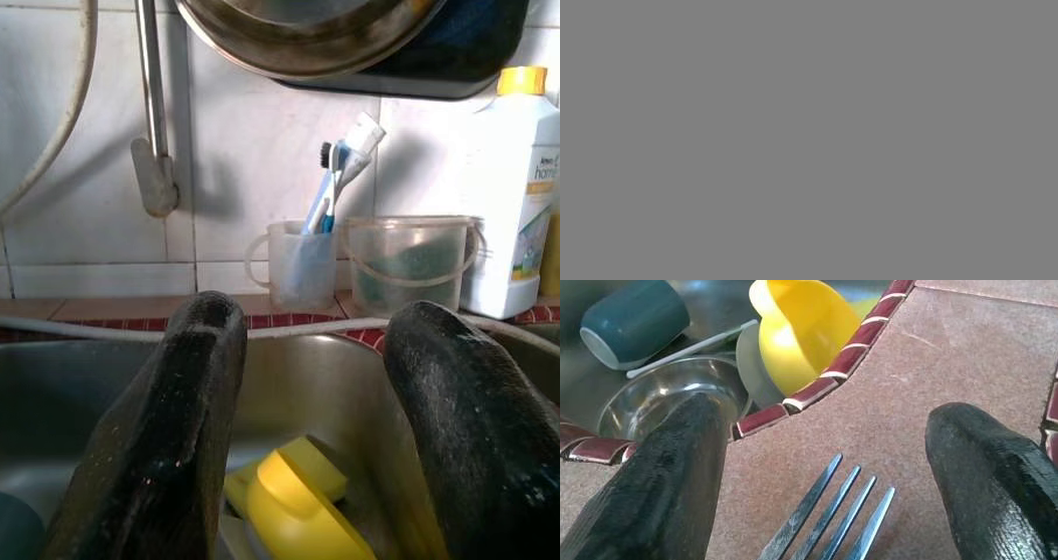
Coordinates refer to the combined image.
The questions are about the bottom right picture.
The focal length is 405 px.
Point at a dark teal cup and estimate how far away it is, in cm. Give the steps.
Pixel: (634, 318)
Endpoints: (593, 354), (675, 291)
Size in the image = sqrt((675 - 593)^2 + (354 - 291)^2) = 103 px
Actual size: about 10.9 cm
Distance from the camera = focal length * actual size / size in the image = 405 * 10.9 / 103 = 42.9 cm
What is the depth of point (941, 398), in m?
0.131
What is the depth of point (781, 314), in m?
0.272
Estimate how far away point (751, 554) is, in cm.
10.4
